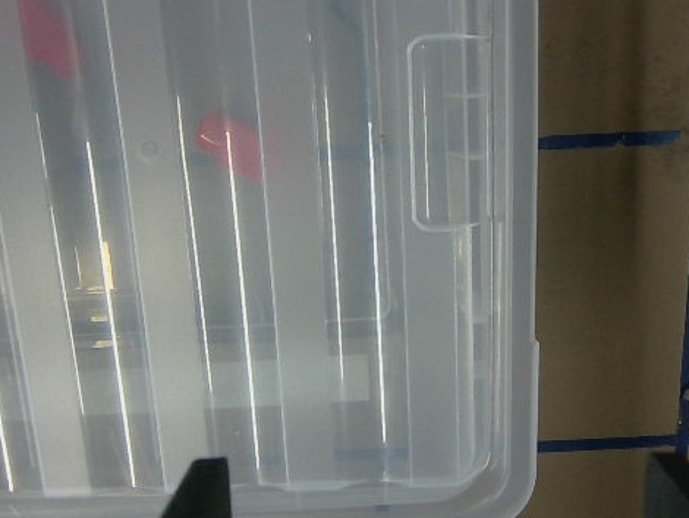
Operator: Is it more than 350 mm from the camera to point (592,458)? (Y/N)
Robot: Y
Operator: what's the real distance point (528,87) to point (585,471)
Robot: 379 mm
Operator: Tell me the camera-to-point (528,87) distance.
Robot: 271 mm
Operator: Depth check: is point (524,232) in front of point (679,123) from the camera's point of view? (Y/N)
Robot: Y
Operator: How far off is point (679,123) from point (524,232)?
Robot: 251 mm
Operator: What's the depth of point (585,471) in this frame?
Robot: 540 mm
